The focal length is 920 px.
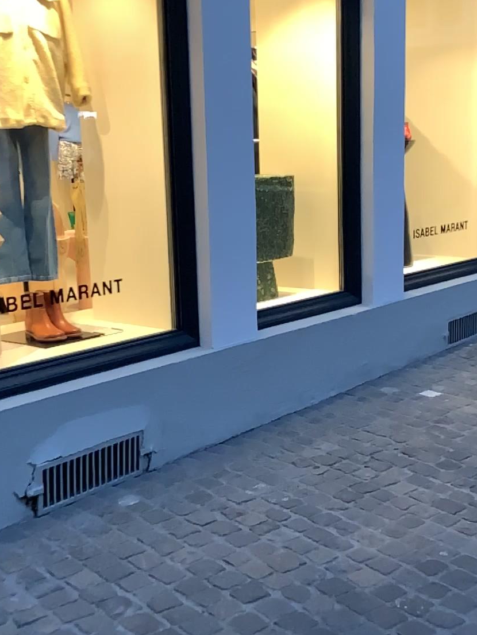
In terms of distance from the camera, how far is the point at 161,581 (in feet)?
8.93

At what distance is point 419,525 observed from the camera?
10.1 ft

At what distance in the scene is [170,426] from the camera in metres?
3.72

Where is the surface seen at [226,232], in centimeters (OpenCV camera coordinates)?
(-5, -36, 387)

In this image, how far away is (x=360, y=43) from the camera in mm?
4619

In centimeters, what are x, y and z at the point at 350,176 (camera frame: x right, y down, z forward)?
(59, -74, 476)

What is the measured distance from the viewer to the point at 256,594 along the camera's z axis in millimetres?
2636

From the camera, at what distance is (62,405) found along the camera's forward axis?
10.8ft

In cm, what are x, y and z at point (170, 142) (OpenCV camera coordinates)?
(-29, -74, 385)

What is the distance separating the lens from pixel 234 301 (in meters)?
3.95

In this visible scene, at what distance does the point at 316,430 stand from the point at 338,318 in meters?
0.78

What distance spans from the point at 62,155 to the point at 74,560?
189 centimetres

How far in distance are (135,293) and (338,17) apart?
179 cm

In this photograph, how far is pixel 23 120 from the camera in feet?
12.2

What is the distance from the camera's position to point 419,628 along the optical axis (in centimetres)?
243
